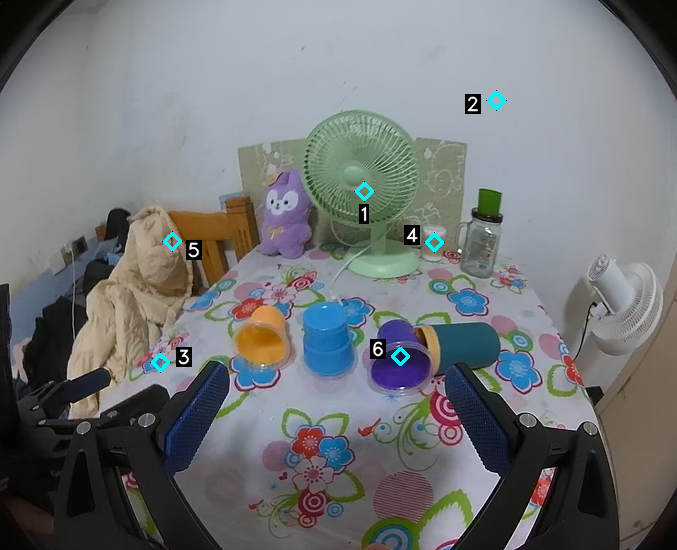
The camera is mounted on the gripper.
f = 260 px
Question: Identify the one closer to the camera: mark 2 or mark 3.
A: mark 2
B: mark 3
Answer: B

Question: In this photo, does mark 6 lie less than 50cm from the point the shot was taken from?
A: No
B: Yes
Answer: B

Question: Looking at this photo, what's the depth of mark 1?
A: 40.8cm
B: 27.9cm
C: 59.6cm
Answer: A

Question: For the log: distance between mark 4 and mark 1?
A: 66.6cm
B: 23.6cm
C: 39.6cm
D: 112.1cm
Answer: B

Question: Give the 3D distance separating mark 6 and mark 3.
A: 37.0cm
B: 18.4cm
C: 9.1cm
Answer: A

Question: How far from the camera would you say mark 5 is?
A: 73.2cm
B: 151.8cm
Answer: A

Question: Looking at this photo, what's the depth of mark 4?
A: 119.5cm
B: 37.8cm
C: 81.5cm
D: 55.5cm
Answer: D

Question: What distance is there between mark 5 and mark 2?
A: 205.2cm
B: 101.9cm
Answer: B

